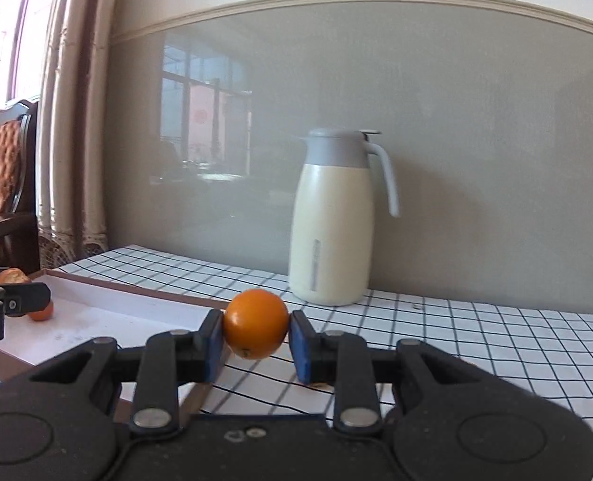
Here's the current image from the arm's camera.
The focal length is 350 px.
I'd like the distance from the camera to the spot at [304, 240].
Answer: Its depth is about 53.6 cm.
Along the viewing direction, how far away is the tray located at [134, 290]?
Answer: The camera is 43.5 cm from the tray located at [134, 290].
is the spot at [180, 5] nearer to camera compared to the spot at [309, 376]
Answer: no
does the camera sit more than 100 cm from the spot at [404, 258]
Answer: no
